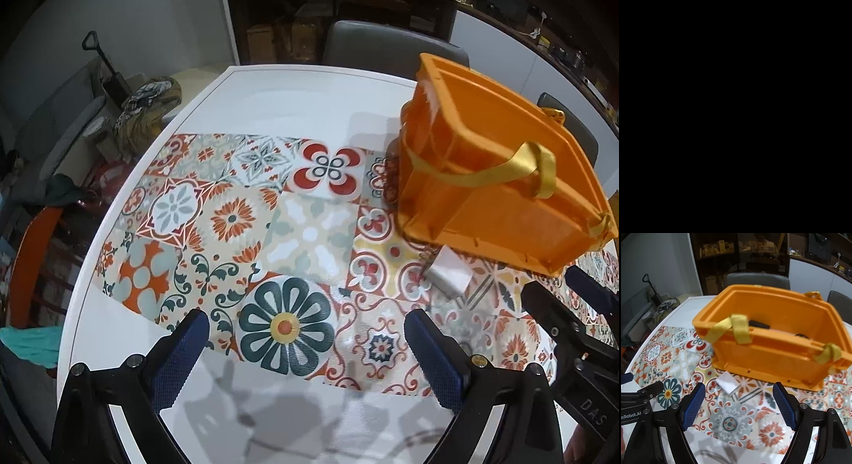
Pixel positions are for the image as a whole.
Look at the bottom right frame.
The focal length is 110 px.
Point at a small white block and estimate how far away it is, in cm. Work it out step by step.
Pixel: (727, 384)
Edges: (720, 375), (736, 391)
Apparent span = √((736 - 720)² + (391 - 375)²) = 23 px
True span ≈ 5.0 cm
Distance = focal length · true span / apparent span = 110 · 5.0 / 23 = 23.9 cm
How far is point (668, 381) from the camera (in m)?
0.26
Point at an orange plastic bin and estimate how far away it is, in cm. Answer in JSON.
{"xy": [773, 354], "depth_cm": 16.1}
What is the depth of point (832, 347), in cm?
10.1
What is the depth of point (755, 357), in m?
0.19
